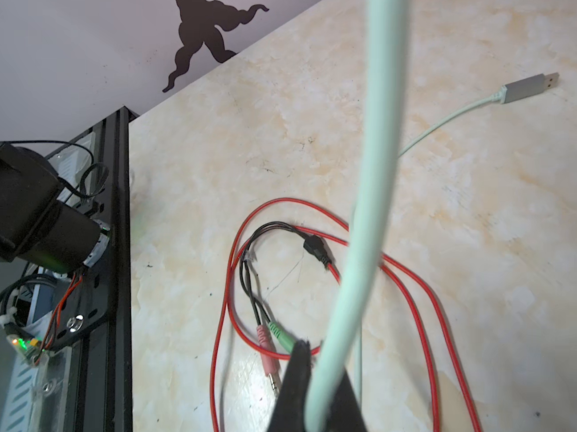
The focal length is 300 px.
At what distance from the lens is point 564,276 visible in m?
0.18

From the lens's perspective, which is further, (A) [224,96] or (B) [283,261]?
(A) [224,96]

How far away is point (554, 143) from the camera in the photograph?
0.738 ft

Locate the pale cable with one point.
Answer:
(381, 115)

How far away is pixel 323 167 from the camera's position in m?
0.31

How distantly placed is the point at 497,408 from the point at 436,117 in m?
0.23

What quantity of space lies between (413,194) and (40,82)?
0.62 meters

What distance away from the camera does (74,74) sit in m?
0.53

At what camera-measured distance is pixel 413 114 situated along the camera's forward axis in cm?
29.9

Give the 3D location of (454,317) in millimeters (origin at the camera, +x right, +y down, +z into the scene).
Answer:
(114, 64, 202)

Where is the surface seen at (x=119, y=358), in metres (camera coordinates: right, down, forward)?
(-0.151, 0.119, 0.303)

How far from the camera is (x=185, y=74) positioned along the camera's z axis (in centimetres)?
59.0

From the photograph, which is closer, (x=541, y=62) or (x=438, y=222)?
(x=438, y=222)

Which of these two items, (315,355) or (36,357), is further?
(36,357)

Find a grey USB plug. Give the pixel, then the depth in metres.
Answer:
(529, 86), 0.249 metres

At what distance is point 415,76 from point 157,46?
46.2 centimetres

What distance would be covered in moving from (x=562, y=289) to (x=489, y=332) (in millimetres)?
53

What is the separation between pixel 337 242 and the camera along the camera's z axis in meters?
0.26

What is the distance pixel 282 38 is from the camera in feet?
1.60
